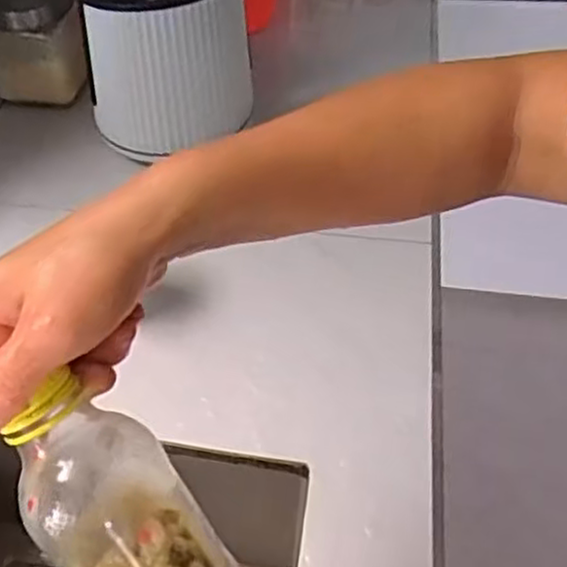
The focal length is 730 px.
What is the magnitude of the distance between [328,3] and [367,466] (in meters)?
0.859

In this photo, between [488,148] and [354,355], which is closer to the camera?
[488,148]

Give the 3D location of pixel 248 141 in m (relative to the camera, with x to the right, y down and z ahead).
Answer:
(-0.017, -0.063, 0.318)

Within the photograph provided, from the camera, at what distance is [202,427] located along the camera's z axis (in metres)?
0.608

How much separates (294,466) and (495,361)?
1.042 m

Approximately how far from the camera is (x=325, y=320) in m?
0.690

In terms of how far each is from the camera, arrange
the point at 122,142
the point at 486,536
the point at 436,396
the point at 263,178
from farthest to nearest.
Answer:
the point at 486,536 → the point at 122,142 → the point at 436,396 → the point at 263,178

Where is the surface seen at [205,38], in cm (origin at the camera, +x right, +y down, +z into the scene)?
(-8.3, -25.4, 73.8)

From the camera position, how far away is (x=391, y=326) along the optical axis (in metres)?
0.691

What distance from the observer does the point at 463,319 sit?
1.610 m

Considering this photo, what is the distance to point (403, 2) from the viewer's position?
1272 millimetres

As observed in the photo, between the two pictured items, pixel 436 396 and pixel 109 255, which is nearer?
pixel 109 255

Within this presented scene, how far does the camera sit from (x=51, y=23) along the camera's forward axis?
0.836m

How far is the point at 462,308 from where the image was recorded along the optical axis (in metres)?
1.630

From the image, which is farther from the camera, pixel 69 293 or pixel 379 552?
pixel 379 552

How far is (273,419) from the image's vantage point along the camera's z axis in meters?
0.624

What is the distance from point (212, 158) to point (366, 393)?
0.387m

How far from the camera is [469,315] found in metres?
1.620

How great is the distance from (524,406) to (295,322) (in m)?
0.951

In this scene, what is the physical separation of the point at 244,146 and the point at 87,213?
0.075 m

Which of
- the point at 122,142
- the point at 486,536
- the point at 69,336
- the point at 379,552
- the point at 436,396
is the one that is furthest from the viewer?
the point at 486,536

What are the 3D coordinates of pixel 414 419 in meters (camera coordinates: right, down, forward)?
(0.108, 0.114, 0.634)

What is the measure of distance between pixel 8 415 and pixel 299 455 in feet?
1.185
